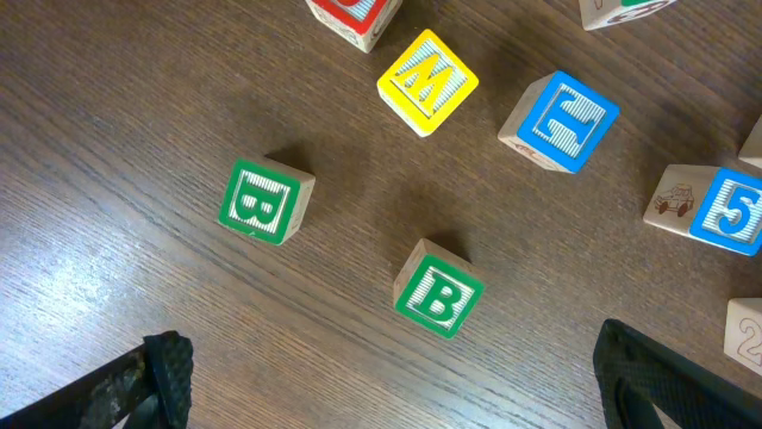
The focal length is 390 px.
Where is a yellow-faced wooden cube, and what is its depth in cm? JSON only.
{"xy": [426, 82], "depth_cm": 15.1}
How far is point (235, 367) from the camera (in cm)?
21.2
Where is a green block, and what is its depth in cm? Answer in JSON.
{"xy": [268, 192], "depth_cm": 16.4}
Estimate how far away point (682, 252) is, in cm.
19.0
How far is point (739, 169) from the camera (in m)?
0.182
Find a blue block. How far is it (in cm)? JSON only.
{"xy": [564, 126], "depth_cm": 15.3}
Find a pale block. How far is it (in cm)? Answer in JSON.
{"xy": [744, 309], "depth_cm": 18.5}
